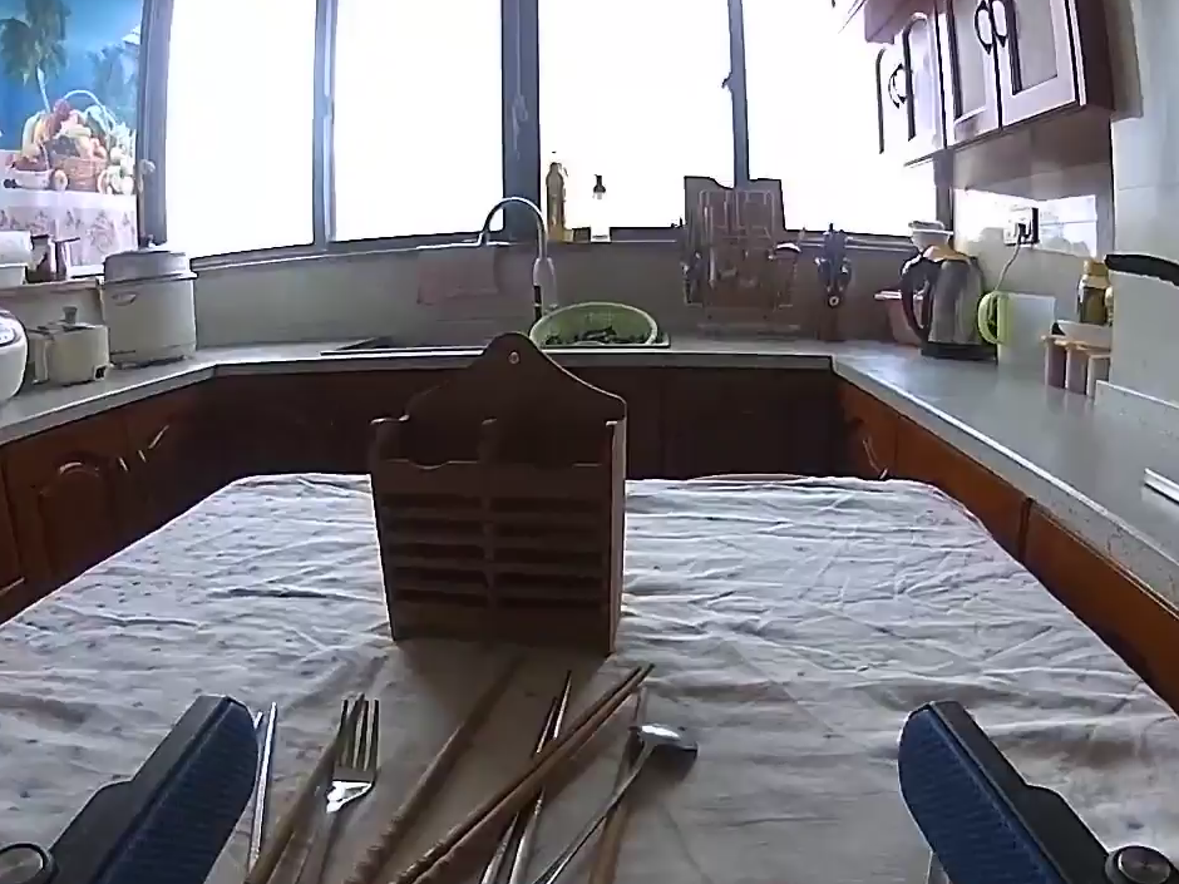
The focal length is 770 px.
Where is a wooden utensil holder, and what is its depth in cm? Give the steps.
Position in the image: (497, 480)
Endpoints: (373, 487), (623, 494)
Apparent span = √((623 − 373)² + (494 − 487)²) = 250 px
Actual span ≈ 13.9 cm
Distance from the camera = focal length × actual span ÷ apparent span = 770 × 13.9 ÷ 250 = 42.8 cm
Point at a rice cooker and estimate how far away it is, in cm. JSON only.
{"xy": [149, 287], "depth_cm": 174.9}
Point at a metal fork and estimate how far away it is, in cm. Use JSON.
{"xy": [351, 780], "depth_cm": 32.2}
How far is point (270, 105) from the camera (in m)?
2.207
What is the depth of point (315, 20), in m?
2.100
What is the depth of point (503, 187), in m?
2.136
